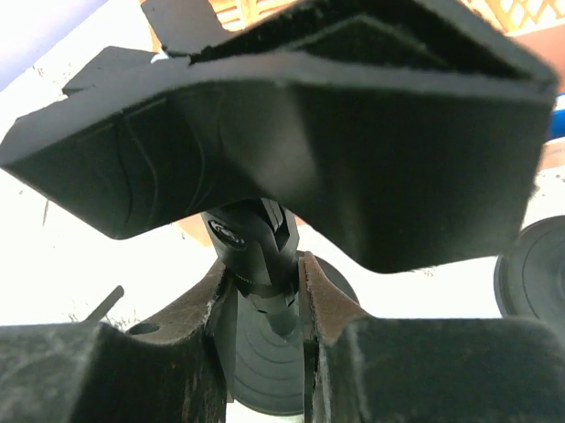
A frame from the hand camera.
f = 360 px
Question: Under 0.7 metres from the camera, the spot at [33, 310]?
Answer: Yes

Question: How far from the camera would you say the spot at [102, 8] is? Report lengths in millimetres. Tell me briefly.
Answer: The camera sees the spot at [102, 8] at a depth of 504 millimetres.

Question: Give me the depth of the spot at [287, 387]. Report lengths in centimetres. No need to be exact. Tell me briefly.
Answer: Measured from the camera, the spot at [287, 387] is 23 centimetres away.

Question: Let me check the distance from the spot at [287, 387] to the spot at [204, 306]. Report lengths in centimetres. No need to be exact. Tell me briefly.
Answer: The Euclidean distance from the spot at [287, 387] to the spot at [204, 306] measures 17 centimetres.

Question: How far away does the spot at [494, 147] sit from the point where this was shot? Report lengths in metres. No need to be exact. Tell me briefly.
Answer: From the lens, the spot at [494, 147] is about 0.04 metres away.

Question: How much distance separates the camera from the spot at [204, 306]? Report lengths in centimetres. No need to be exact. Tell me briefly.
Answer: The spot at [204, 306] is at a depth of 9 centimetres.

